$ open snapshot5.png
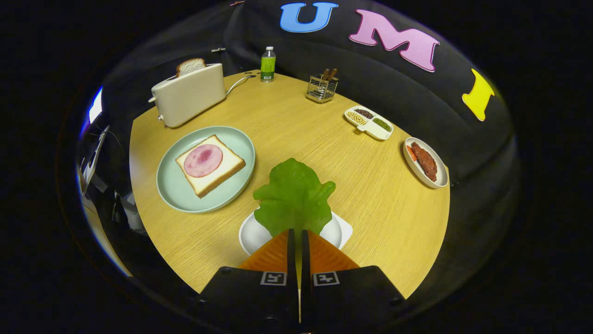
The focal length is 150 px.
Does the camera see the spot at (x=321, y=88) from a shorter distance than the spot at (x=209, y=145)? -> no
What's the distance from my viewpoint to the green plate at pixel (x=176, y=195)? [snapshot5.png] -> 201mm
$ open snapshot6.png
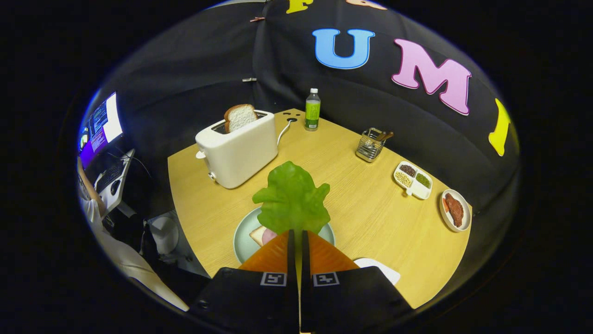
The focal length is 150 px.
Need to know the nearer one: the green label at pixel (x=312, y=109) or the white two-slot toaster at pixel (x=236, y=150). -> the white two-slot toaster
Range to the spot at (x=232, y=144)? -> 300mm
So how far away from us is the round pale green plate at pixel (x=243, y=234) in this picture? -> 267mm
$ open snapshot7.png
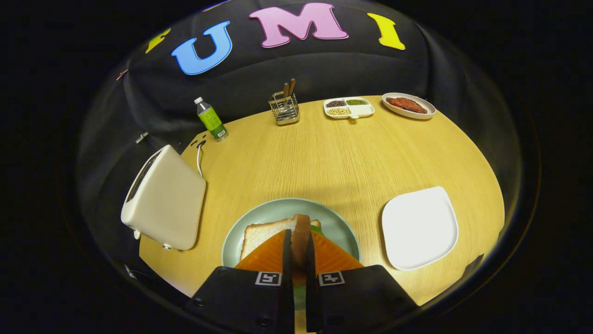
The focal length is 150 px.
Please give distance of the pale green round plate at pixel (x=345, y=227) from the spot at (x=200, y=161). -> 499mm
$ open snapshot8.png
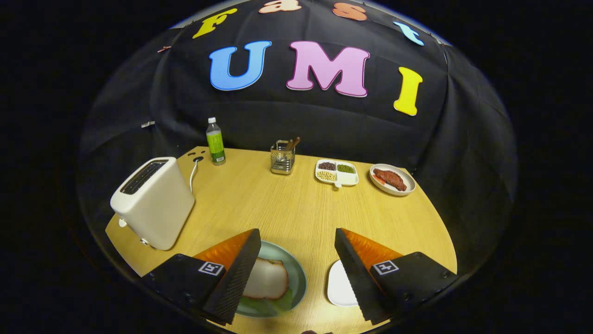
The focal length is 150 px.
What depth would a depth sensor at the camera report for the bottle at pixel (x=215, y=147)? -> 512mm
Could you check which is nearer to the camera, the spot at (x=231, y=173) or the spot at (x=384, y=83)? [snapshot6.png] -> the spot at (x=231, y=173)
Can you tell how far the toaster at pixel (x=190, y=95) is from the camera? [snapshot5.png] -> 270mm
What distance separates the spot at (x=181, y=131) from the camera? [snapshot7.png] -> 641mm
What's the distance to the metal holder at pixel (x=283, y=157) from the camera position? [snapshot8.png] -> 509mm
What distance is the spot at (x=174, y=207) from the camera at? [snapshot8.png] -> 241mm
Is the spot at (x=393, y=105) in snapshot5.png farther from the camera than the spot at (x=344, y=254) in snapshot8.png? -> yes
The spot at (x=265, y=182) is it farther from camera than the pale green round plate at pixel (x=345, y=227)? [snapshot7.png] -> yes
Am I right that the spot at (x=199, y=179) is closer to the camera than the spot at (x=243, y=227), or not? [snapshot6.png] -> no
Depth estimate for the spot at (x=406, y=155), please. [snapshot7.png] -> 280mm
